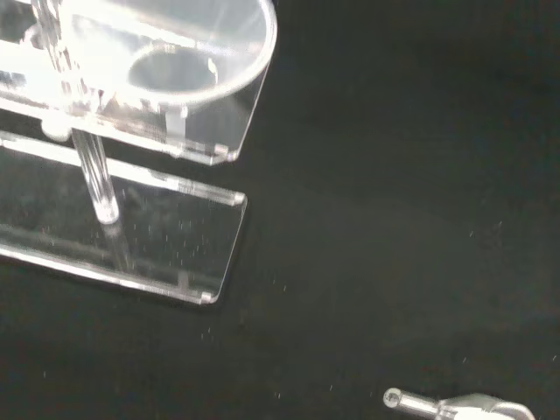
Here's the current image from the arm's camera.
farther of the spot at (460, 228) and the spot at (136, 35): the spot at (460, 228)
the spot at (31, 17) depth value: 0.258 m
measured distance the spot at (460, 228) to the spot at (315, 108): 0.172 m
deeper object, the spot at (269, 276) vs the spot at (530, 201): the spot at (530, 201)
